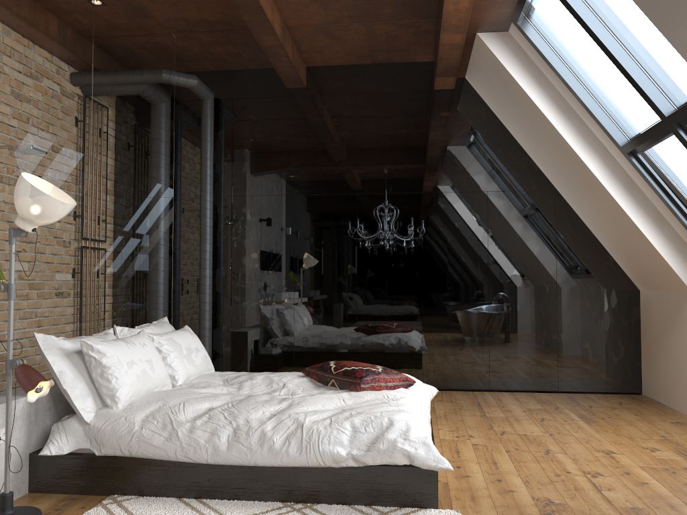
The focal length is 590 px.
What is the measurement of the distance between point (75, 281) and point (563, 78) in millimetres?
3873

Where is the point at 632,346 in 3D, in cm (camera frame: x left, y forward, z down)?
(-281, 580, 87)

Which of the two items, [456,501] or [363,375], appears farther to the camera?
[363,375]

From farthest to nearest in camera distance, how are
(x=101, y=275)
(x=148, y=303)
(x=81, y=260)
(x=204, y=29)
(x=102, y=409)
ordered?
(x=204, y=29) > (x=148, y=303) > (x=101, y=275) > (x=81, y=260) > (x=102, y=409)

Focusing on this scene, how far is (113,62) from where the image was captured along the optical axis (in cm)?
437

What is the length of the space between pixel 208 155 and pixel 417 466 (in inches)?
169

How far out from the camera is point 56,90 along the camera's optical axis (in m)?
3.67

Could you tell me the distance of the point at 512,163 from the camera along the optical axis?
6.00m

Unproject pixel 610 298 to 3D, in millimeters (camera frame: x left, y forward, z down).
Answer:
(-2622, 5835, 405)

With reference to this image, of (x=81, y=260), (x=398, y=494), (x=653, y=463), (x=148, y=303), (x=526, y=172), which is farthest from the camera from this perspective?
(x=526, y=172)

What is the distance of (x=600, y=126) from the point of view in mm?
4647

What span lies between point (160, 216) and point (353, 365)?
2.31 meters

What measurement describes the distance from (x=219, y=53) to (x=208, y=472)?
433 centimetres

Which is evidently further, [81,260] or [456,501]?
[81,260]

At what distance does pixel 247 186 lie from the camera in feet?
20.7

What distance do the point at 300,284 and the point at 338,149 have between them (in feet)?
4.79

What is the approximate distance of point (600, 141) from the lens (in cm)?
485

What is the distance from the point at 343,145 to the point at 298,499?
13.3 ft

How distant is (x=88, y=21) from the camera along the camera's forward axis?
4.04m

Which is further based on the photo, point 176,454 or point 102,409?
point 102,409

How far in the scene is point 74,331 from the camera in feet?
12.6

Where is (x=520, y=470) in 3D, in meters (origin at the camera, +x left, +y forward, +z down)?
(-1.02, 3.42, 1.22)

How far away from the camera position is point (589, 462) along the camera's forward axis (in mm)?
3567
